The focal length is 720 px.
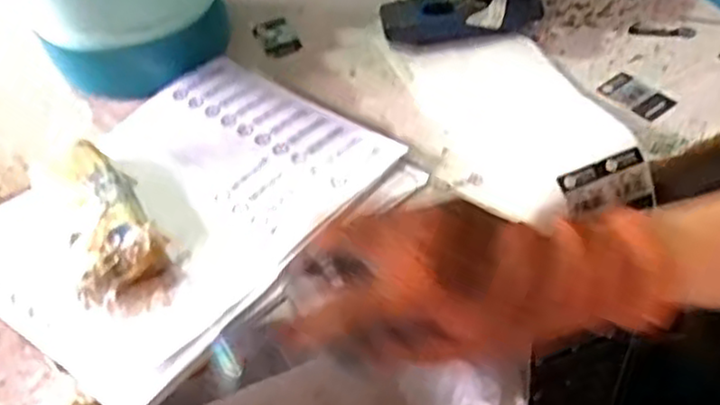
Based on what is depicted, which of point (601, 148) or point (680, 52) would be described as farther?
point (680, 52)

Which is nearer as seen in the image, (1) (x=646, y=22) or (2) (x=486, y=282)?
(2) (x=486, y=282)

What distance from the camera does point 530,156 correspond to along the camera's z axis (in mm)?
519

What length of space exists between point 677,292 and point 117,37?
465mm

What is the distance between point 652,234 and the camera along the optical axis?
0.322 m

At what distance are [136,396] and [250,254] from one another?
114mm

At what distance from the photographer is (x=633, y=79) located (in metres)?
0.578

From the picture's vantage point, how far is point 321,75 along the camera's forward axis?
63.0 centimetres

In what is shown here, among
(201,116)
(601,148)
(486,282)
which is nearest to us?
(486,282)

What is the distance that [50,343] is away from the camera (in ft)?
1.446

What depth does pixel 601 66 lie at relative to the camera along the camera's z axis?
59.3 cm

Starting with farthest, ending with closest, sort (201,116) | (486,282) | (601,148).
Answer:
(201,116) → (601,148) → (486,282)

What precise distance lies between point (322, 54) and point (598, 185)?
27.7 cm

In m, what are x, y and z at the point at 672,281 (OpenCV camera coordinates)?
(0.145, 0.037, 0.322)

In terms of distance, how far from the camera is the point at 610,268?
1.004ft

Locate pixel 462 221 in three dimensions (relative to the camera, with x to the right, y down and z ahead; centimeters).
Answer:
(4.6, 0.9, 31.7)

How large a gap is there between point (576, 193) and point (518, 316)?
0.700 ft

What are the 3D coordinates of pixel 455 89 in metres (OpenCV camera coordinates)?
(0.079, -0.087, 0.586)

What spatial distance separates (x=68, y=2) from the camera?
0.565 metres

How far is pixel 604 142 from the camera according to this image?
0.508 metres

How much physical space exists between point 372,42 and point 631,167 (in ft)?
0.839

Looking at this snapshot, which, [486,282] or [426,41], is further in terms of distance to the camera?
[426,41]

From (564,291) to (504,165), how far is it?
227 mm
